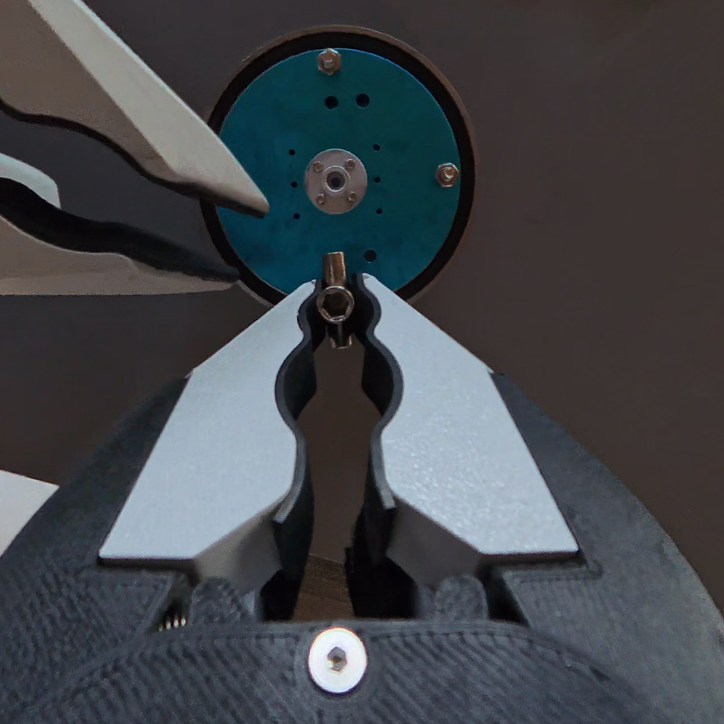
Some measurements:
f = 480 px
**Which one's further back, the point at (710, 478) or the point at (495, 557)?**
the point at (710, 478)

**Which one's further back, the point at (416, 513) or the point at (27, 137)?**
the point at (27, 137)

**Which one's further back, the point at (309, 289) or the point at (94, 354)?**
the point at (94, 354)

**For this image, determine the depth of the point at (667, 323). Give it in centimetres. No need to be exact.**
19 cm

**Please estimate how far the point at (710, 478) lies from the point at (309, 289). Give it in centimetres. No need to be exact.**
19 cm

